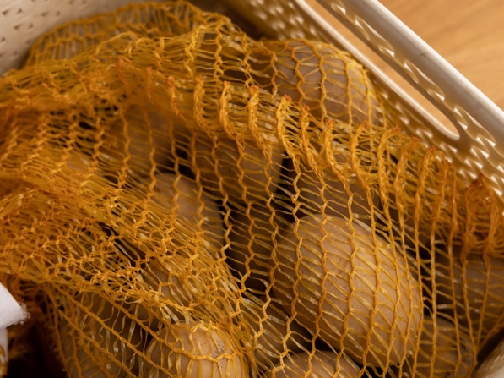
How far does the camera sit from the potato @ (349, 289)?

Roughly 48.8 cm.

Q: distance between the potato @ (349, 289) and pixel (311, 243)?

Roughly 3.1 cm.

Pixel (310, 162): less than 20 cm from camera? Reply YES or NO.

NO.

